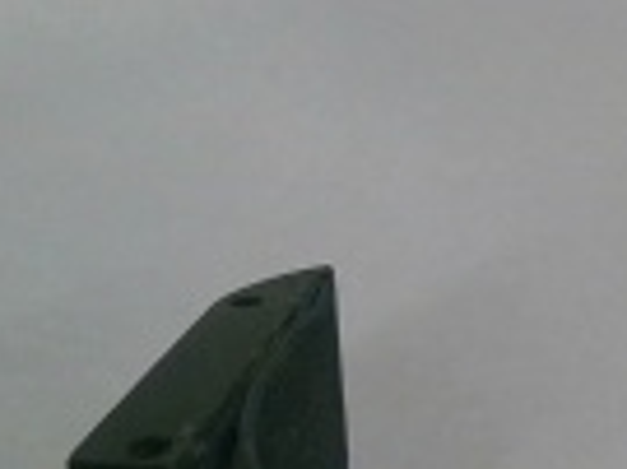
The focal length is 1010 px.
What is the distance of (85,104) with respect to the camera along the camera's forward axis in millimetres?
191

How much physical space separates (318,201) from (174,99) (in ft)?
0.103

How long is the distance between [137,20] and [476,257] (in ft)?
0.250

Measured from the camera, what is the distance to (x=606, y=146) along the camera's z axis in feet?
0.698

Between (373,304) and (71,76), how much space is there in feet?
0.215

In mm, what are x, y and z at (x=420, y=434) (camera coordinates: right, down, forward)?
(18, 33, 166)

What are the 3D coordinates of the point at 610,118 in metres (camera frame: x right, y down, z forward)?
(0.065, -0.026, 0.218)

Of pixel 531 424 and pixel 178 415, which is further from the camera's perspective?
pixel 531 424

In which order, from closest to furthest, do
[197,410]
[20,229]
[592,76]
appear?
1. [197,410]
2. [20,229]
3. [592,76]

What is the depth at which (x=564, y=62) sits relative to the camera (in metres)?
0.225

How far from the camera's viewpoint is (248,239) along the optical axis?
0.181 m

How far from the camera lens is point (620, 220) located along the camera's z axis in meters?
0.202

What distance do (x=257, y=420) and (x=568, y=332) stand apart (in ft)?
0.375

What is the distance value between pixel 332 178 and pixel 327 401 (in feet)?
0.311

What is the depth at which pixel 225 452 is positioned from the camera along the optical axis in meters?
0.076

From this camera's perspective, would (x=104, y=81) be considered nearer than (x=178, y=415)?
No

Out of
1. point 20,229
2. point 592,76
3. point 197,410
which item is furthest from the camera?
point 592,76

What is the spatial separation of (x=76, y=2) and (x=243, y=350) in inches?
5.27

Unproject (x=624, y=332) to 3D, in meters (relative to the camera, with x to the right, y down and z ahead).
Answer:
(0.059, 0.018, 0.186)

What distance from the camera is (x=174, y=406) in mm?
78

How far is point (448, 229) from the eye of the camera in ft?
0.629

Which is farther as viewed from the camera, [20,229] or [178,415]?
[20,229]

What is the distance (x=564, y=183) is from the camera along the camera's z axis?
205mm
